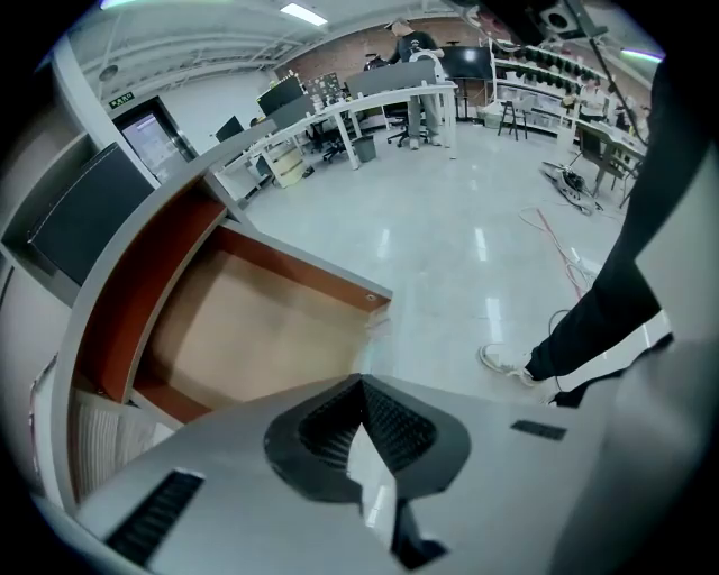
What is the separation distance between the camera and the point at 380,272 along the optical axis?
0.925 meters

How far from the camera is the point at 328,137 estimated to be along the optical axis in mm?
2264

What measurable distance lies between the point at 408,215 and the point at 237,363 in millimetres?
1221

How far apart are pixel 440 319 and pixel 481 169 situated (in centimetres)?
155.4

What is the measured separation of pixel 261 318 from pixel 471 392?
0.705 m

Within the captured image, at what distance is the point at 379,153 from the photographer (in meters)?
2.052

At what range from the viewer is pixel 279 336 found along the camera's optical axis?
179mm

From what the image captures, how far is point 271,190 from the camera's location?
280.5 centimetres

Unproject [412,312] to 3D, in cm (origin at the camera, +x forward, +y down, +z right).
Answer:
(74.3, 11.1, 25.0)

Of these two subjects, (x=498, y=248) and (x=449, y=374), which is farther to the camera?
(x=498, y=248)

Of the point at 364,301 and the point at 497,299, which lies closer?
the point at 364,301

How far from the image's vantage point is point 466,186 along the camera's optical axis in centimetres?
107.9

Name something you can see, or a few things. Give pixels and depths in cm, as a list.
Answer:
- desk drawer [253,327]: 17.1 cm

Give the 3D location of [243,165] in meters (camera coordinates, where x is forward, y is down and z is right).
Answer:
(2.638, -2.550, -2.372)

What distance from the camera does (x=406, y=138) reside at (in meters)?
2.080

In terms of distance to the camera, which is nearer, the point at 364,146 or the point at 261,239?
the point at 261,239

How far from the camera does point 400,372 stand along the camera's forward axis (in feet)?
2.063

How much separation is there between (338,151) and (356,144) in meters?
0.940
